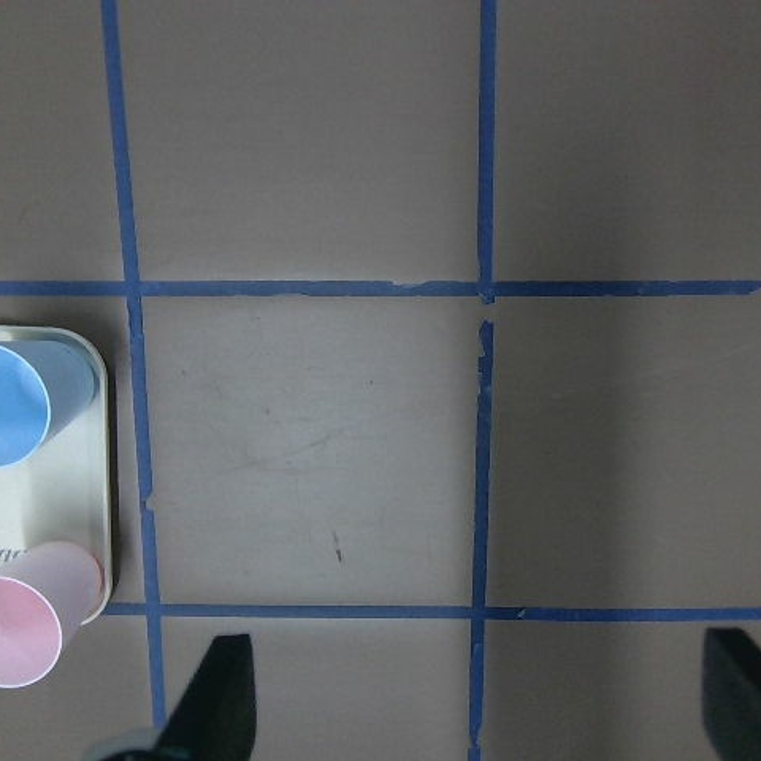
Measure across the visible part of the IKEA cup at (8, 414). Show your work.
True size ≈ 7.6 cm
Edges: (8, 341), (8, 465)
Size in pixels = 465 - 341 = 124 px
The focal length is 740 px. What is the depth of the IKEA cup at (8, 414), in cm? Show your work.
Depth = focal length · true size / size in pixels = 740 · 7.6 / 124 = 45.4 cm
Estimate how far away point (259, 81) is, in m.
0.473
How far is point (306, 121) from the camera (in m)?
0.478
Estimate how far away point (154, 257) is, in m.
0.497
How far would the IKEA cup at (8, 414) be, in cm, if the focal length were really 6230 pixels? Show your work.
Depth = focal length · true size / size in pixels = 6230 · 7.6 / 124 = 381.8 cm
